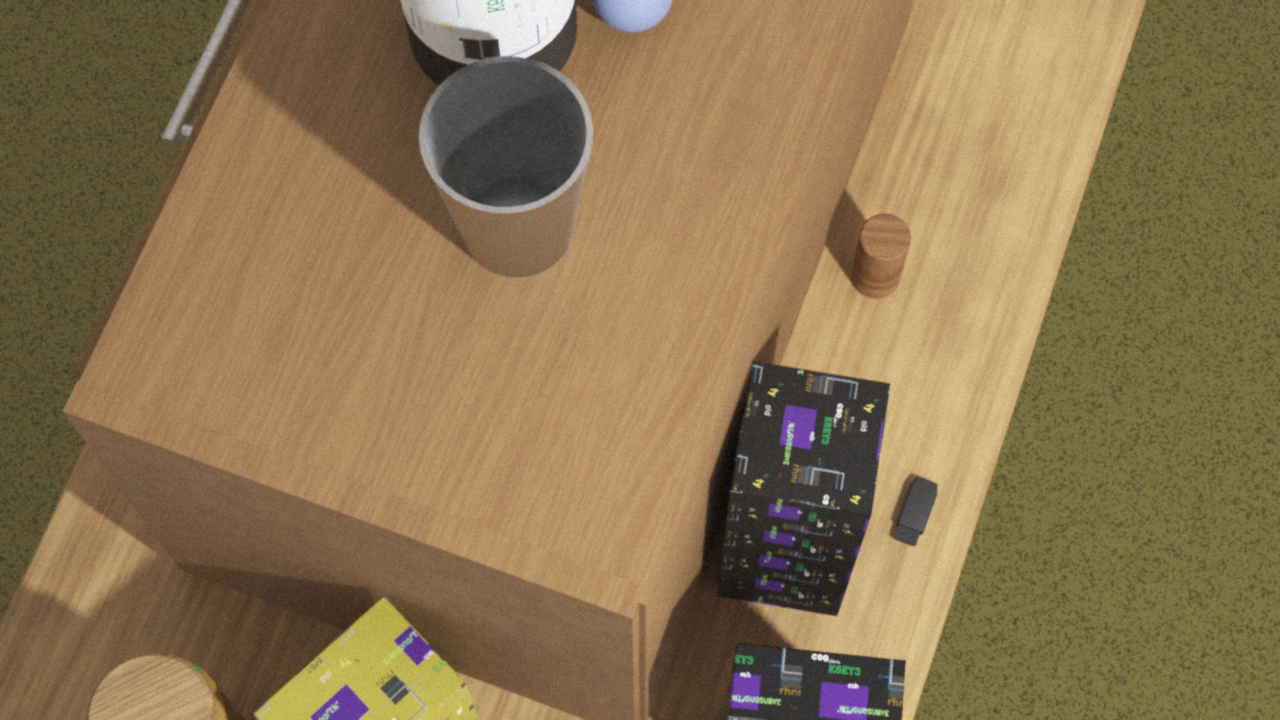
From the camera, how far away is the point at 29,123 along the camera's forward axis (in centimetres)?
253.2

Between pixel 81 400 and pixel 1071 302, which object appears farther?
pixel 1071 302

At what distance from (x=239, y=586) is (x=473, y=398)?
32.3 centimetres

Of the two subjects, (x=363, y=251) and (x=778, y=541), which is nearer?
(x=363, y=251)

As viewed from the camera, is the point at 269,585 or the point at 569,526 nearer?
the point at 569,526

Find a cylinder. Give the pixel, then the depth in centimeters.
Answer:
(880, 256), 138.1 centimeters

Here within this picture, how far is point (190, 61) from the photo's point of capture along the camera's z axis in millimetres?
2558

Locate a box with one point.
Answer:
(802,487)

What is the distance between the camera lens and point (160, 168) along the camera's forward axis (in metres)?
2.512

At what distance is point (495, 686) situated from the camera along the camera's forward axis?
1.355 metres

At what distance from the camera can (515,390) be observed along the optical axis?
1105mm

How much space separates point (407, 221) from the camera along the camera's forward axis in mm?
1137

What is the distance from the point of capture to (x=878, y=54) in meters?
1.337

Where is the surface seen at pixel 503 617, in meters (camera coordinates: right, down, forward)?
(-0.070, 0.133, 1.167)

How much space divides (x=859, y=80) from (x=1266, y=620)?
1268 mm

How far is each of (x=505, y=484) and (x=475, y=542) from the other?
3.2cm

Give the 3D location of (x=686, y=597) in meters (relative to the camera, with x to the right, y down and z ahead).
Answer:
(0.027, 0.138, 1.316)

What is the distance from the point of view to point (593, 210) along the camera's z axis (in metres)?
1.139

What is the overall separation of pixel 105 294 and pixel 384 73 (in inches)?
54.04
